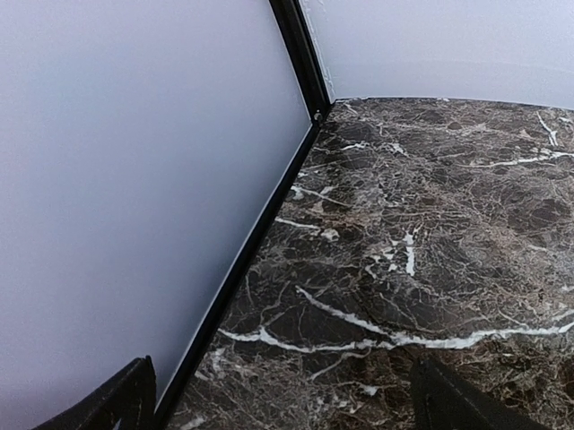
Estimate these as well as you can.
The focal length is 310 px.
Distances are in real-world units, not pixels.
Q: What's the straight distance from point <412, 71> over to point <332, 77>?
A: Approximately 12.3 centimetres.
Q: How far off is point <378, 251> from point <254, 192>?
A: Approximately 17.3 centimetres.
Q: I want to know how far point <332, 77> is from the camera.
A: Approximately 43.4 centimetres.
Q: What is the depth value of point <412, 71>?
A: Approximately 36.9 centimetres.
